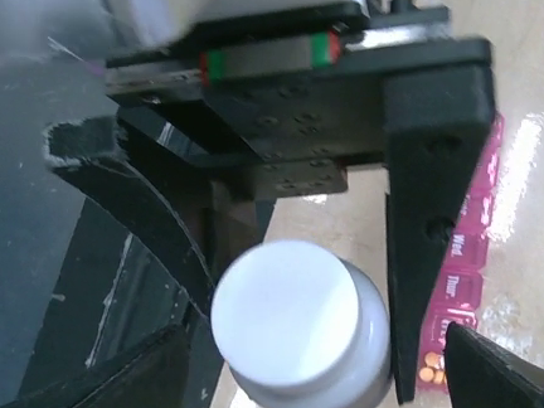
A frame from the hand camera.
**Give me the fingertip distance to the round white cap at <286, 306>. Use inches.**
about 1.1in

